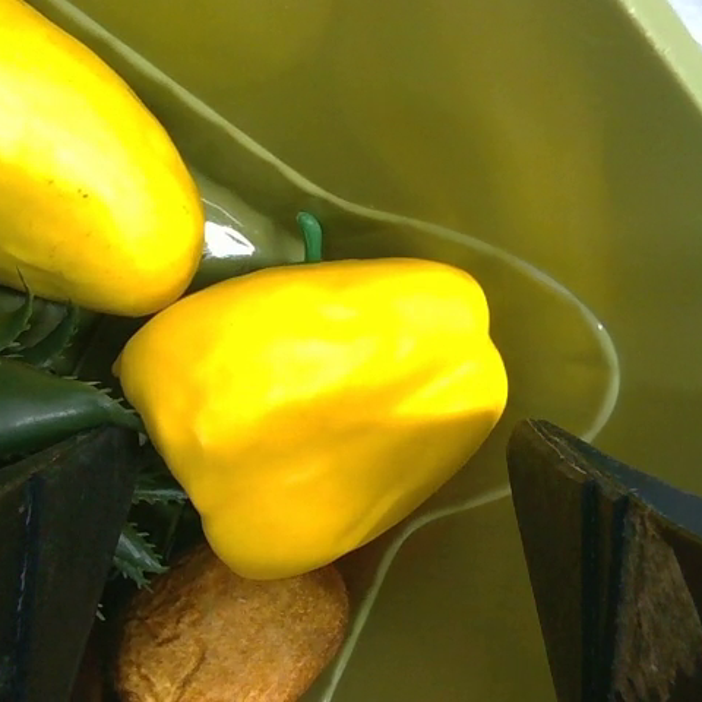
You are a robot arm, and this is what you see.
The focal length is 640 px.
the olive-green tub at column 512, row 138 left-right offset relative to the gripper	right: 4.1 centimeters
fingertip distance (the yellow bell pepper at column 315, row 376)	2.3 centimeters
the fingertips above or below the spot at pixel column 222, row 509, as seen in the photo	above
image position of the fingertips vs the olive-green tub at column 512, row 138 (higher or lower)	lower
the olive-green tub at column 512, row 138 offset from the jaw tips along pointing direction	3.6 centimeters
